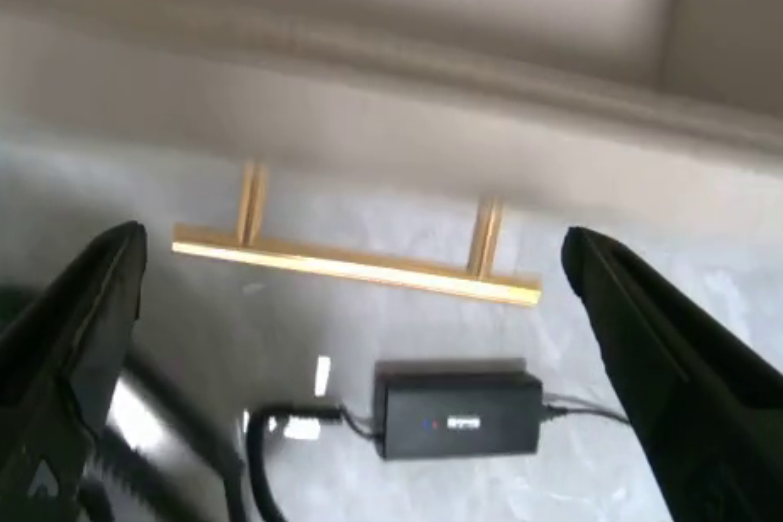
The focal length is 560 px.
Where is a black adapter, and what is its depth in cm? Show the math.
Position in the image: (449, 414)
Edges: (375, 413), (543, 413)
Apparent span = 543 - 375 = 168 px
True span ≈ 21.3 cm
Distance = focal length * true span / apparent span = 560 * 21.3 / 168 = 71.0 cm
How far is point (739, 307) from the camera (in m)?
0.745
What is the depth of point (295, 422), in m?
0.684
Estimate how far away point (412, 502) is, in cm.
72.8
